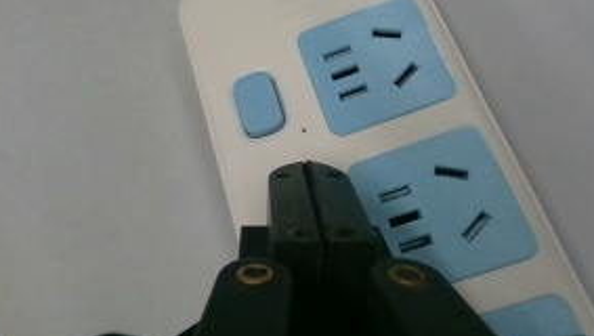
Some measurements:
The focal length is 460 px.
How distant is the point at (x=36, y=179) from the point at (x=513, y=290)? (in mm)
~157 mm

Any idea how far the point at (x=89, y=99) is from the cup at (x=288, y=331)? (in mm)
I can't spot any cup.

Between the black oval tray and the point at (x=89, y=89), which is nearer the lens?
I can't find the black oval tray in this picture.

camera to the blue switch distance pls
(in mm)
~125 mm

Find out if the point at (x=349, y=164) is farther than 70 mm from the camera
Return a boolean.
true

